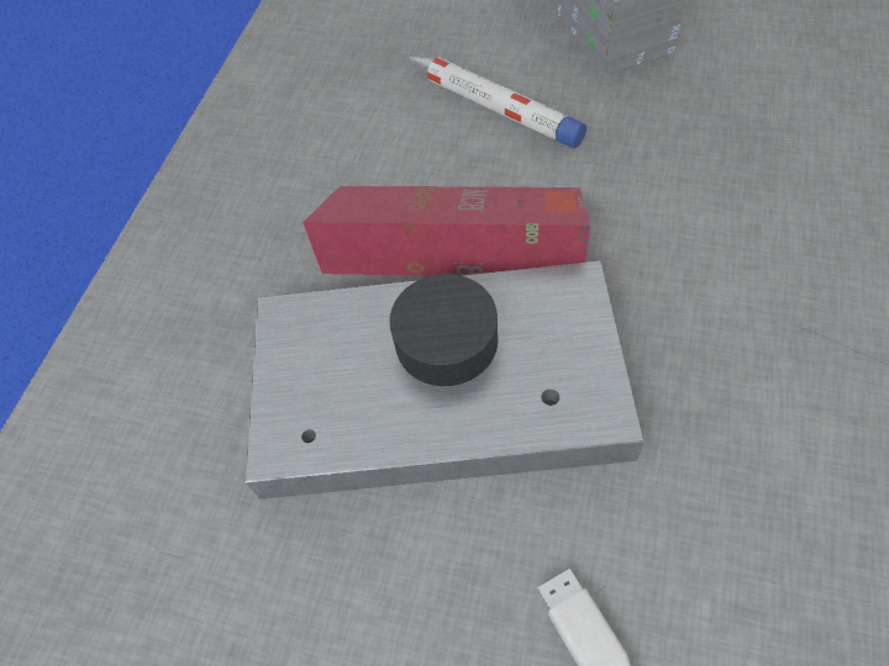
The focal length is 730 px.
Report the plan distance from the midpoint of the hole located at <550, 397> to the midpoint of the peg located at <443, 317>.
0.051 meters
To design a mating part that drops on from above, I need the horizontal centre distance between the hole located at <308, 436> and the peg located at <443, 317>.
0.070 meters
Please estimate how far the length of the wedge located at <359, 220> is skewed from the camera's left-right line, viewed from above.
5°
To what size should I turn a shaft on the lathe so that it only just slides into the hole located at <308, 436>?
0.006 meters
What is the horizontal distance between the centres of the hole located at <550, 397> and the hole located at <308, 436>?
0.099 meters
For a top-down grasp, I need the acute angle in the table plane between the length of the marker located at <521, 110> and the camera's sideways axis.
38°
